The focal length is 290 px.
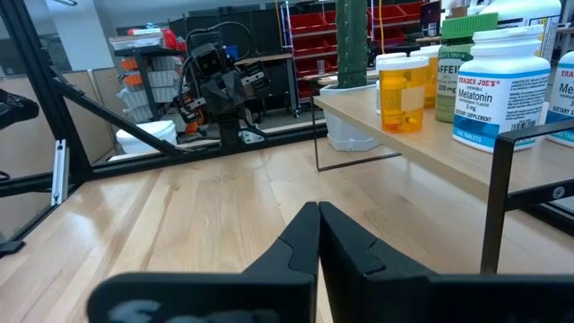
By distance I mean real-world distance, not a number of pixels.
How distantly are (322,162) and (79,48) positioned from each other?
4518 millimetres

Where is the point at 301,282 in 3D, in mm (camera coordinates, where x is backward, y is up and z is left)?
(-35, -14, -2)

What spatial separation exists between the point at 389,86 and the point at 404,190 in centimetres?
25.1

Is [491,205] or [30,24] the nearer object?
[491,205]

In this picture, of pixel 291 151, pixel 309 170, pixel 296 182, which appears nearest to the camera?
pixel 296 182

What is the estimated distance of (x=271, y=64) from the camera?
4426mm

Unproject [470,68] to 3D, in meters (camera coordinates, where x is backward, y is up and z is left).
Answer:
(-0.202, 0.067, -0.128)

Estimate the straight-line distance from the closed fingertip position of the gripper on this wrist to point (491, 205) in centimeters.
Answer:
11.6

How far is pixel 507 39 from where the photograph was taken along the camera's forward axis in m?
0.179

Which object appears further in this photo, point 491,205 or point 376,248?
point 491,205

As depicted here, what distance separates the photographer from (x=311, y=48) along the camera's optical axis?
179.02 inches

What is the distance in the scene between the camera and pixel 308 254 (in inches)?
2.59

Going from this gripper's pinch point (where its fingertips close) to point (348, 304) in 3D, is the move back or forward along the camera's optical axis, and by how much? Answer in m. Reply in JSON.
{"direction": "back", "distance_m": 0.040}

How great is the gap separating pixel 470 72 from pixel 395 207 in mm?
260

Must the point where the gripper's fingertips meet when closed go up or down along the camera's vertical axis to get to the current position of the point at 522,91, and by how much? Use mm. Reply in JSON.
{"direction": "up", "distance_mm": 62}

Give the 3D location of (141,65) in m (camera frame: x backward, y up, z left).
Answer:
(-2.460, 0.843, 1.251)

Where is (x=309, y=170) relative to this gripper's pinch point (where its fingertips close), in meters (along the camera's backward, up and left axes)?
(-0.479, 0.005, -0.033)

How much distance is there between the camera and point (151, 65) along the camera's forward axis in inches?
103.18

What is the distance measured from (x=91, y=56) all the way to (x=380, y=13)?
4251 mm

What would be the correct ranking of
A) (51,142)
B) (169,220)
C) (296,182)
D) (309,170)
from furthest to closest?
(51,142)
(309,170)
(296,182)
(169,220)

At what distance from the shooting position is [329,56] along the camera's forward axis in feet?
15.095

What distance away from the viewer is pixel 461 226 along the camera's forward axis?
0.368 meters

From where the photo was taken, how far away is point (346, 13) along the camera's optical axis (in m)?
0.597

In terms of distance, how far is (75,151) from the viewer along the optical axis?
65.9cm

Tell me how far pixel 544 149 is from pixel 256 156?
0.567 m

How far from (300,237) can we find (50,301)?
40.5 centimetres

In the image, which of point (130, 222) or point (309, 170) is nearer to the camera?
point (130, 222)
